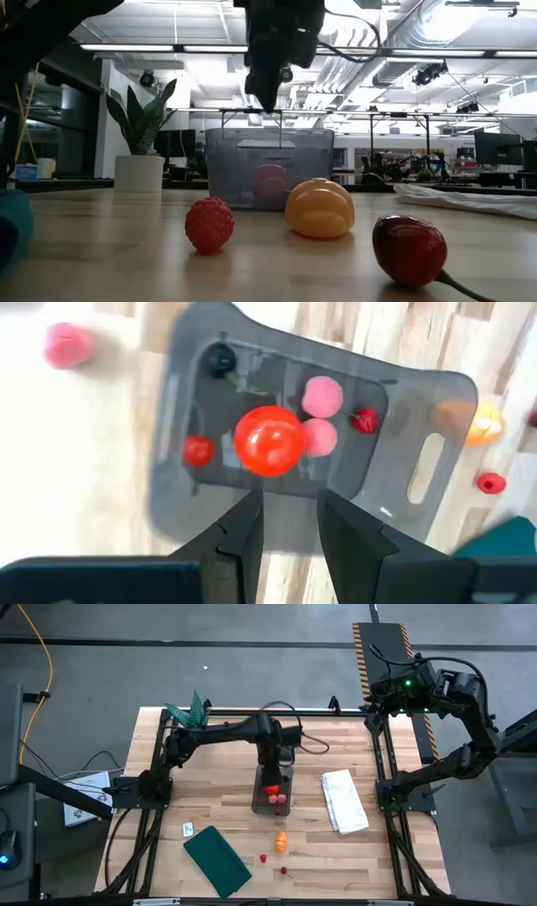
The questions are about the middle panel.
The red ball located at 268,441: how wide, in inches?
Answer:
About 2.1 in.
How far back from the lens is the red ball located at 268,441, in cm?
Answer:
About 19.6 cm.
